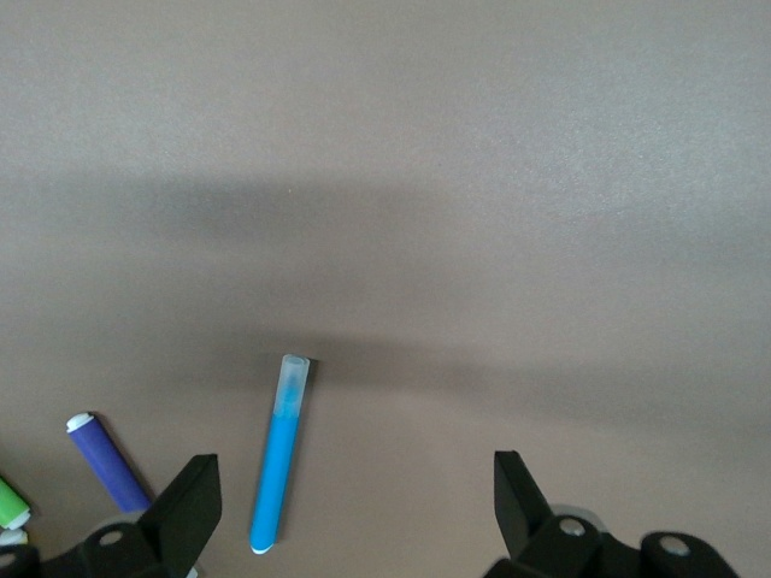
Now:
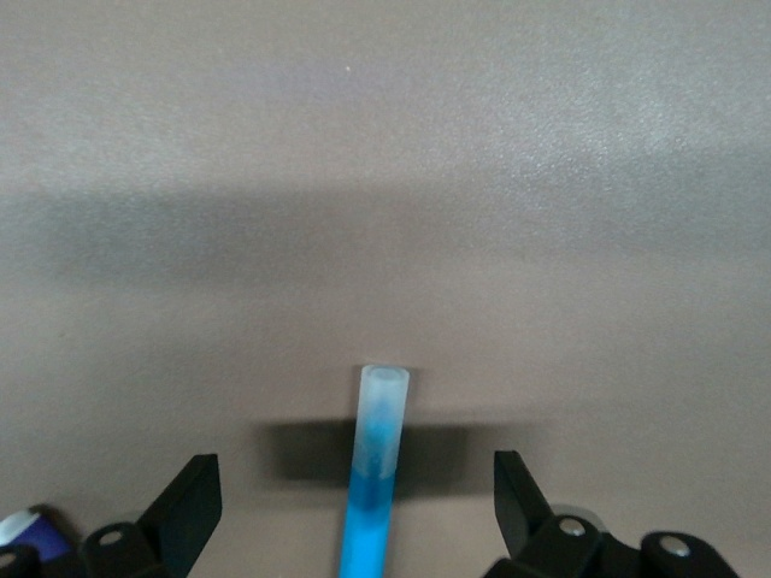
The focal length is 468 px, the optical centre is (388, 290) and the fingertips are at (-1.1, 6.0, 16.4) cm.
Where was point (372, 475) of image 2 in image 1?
[284, 415]
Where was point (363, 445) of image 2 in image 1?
[279, 399]
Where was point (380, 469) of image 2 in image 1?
[289, 412]
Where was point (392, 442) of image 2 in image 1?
[297, 398]
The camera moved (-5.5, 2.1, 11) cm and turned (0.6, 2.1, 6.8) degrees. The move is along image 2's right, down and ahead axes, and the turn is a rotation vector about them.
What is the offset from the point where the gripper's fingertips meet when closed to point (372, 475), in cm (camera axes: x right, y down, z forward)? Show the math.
Match in image 1: (284, 415)
Lens distortion: small
With the camera's turn undone = (284, 415) rotated by (-0.6, -2.1, -6.8) degrees = (282, 434)
Parallax in x = 282 - 372 = -90 px
Pixels from centre = 282 - 388 = -106 px
Depth = (focal length * move right - pixels from centre * move ahead) / parallax = (468 * (-5.5) - (-106) * 11) / (-90) = (-2574 - (-1166)) / (-90) = -1408 / (-90) = 15.6 cm
Right of the camera = (x - centre x) * depth / focal length = (372 - 388) * 15.6 / 468 = -0.5 cm
Down from the camera = (y - centre y) * depth / focal length = (475 - 290) * 15.6 / 468 = 6.2 cm
Offset = (right, down, depth) - fingertips = (-0.5, 6.2, 15.6) - (-1.1, 6.0, 16.4) = (0.6, 0.2, -0.8) cm
Between the fingers? yes
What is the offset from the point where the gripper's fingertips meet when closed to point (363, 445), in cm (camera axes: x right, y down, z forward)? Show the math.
Match in image 1: (279, 399)
Lens distortion: small
With the camera's turn undone = (279, 399) rotated by (-0.6, -2.1, -6.8) degrees = (275, 418)
Parallax in x = 275 - 363 = -88 px
Pixels from centre = 275 - 388 = -113 px
Depth = (focal length * move right - pixels from centre * move ahead) / parallax = (468 * (-5.5) - (-113) * 11) / (-88) = (-2574 - (-1243)) / (-88) = -1331 / (-88) = 15.1 cm
Right of the camera = (x - centre x) * depth / focal length = (363 - 388) * 15.1 / 468 = -0.8 cm
Down from the camera = (y - centre y) * depth / focal length = (445 - 290) * 15.1 / 468 = 5.0 cm
Offset = (right, down, depth) - fingertips = (-0.8, 5.0, 15.1) - (-1.1, 6.0, 16.4) = (0.3, -1.0, -1.3) cm
Between the fingers? maybe
